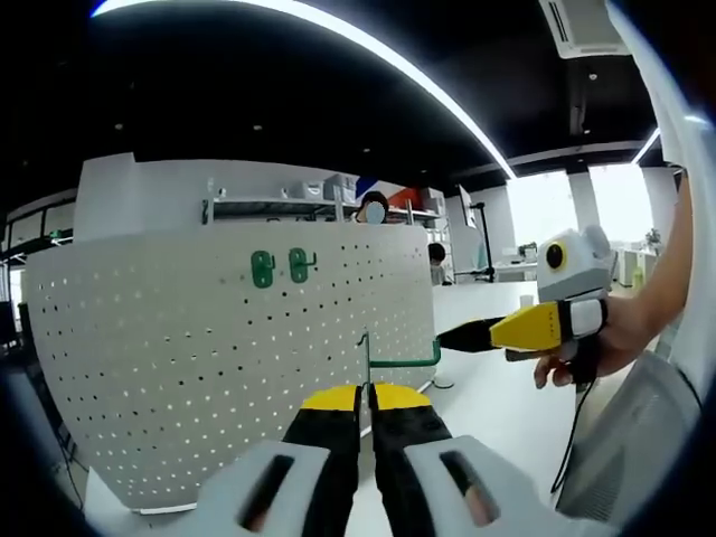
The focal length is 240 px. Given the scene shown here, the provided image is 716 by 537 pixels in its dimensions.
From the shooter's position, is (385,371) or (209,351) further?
(385,371)

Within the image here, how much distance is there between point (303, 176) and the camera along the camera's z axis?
3.09 metres

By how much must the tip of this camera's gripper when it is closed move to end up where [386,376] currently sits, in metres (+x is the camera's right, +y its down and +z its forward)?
(0.050, 0.139, 0.285)

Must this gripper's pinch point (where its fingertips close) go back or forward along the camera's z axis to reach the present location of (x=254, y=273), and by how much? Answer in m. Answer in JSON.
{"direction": "forward", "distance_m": 0.135}

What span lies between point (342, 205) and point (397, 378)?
2586mm

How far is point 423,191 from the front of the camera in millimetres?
4833

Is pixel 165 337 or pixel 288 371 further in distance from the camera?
pixel 288 371

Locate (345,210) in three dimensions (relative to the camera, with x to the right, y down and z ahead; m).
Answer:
(-0.197, -0.783, 2.873)

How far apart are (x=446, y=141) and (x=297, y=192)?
8.444 feet

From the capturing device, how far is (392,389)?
98 mm

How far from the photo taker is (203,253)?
217mm

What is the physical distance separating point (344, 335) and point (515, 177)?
5.74 meters

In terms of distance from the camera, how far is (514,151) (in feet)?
11.60

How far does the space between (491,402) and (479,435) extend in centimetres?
10.7

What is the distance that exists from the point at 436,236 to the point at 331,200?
2578mm

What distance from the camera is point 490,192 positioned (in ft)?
15.81

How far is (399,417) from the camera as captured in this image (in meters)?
0.08

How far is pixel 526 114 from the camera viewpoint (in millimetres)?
2339

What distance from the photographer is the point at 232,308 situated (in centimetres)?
23.9

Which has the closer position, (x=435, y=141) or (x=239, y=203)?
(x=239, y=203)

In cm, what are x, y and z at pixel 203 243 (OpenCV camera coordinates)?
(-17.3, -3.4, 21.7)

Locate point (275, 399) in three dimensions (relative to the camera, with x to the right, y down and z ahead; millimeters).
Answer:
(-111, 164, 264)

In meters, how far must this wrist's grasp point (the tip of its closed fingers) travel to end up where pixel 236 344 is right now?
0.18

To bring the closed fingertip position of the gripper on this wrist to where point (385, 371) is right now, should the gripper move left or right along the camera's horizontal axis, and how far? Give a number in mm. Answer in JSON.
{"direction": "right", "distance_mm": 47}

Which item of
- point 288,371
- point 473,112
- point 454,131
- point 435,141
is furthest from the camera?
point 435,141

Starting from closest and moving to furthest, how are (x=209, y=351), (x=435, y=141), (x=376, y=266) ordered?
(x=209, y=351) → (x=376, y=266) → (x=435, y=141)

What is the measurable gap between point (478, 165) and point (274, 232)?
516.6 centimetres
